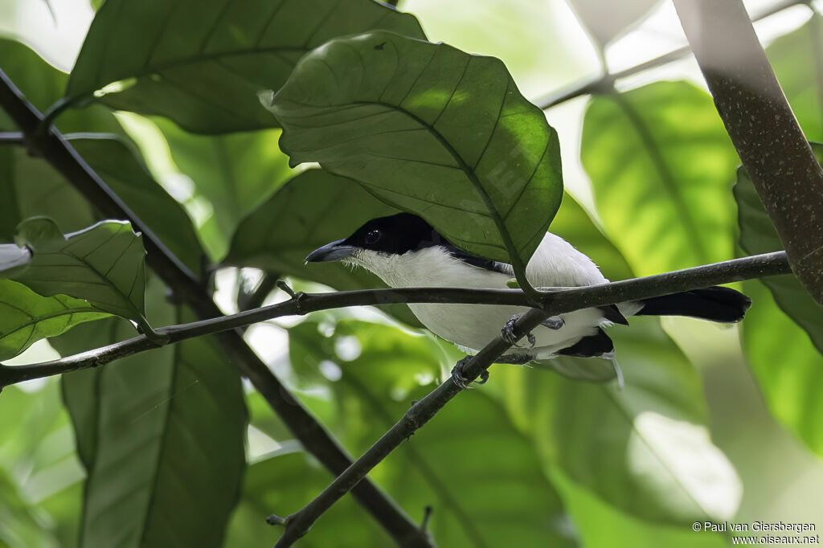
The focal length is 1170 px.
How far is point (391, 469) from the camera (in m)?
0.48
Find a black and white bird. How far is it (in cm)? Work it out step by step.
Position in the image: (480, 325)
Opposite edges: (312, 252), (740, 318)
Size in pixels = √((740 - 312)² + (318 - 252)²) = 433 px
Real size ≈ 16.5 cm
Distance from the camera = focal length · real size / size in pixels = 1170 · 16.5 / 433 = 44.6 cm
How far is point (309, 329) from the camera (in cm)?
47.8
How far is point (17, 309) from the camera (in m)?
0.33
